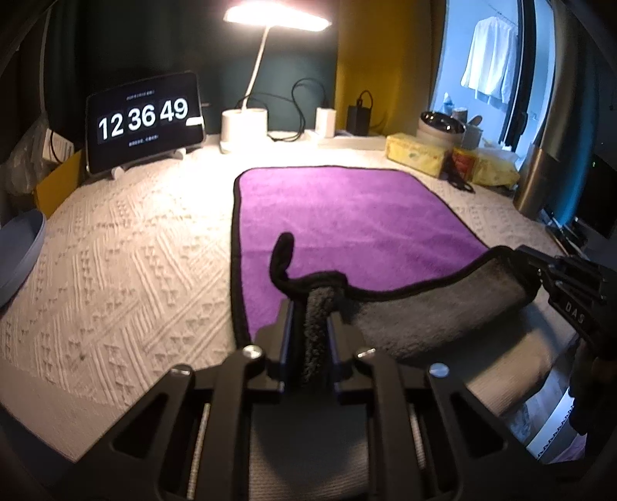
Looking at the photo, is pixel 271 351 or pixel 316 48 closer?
pixel 271 351

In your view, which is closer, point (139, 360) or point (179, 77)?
point (139, 360)

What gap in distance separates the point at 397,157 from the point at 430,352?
1.347ft

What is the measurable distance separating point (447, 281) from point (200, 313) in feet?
0.687

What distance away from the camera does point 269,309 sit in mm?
160

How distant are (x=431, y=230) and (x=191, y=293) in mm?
261

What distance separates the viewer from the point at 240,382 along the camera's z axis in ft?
0.201

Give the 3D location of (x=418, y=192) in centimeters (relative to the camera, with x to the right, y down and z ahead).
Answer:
(17.1, -8.8, 32.8)

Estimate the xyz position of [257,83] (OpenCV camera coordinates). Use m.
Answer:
(-0.103, -0.349, 0.399)

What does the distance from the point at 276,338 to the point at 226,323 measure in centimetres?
8.5

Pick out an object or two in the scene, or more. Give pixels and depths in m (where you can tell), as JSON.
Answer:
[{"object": "desk lamp", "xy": [278, 15]}, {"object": "knitted table cover", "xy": [115, 269], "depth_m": 0.171}]

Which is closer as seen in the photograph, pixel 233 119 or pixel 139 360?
pixel 139 360

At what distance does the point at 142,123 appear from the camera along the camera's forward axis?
32.3 cm

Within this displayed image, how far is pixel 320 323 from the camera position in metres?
0.108

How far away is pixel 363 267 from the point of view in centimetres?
20.1

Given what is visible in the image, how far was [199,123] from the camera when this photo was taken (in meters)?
0.388

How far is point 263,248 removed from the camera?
0.208 metres

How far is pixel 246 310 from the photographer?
15.8 centimetres
